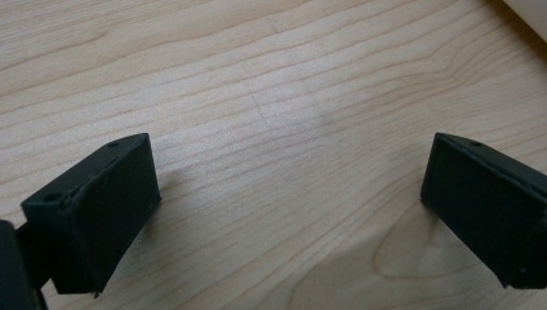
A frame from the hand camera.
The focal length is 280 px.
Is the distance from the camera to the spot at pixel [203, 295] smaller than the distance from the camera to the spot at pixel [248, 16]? Yes
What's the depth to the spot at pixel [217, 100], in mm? 111 mm
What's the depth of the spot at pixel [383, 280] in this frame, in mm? 87 mm
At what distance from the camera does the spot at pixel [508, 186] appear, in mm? 60 mm
